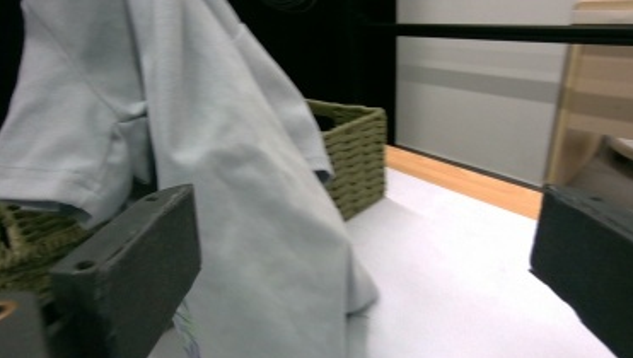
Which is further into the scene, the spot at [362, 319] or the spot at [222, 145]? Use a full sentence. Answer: For the spot at [362, 319] versus the spot at [222, 145], the deeper object is the spot at [362, 319].
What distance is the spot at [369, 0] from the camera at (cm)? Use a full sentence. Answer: The camera depth at the spot at [369, 0] is 144.6 centimetres.
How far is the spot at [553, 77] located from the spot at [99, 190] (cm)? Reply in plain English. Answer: Straight-line distance, the spot at [553, 77] to the spot at [99, 190]: 148.6 centimetres.
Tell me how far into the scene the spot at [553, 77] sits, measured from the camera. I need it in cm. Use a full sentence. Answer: The spot at [553, 77] has a depth from the camera of 127.7 centimetres.
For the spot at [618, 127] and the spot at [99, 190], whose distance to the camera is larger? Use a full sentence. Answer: Depth comparison of the spot at [618, 127] and the spot at [99, 190]: the farther is the spot at [618, 127].
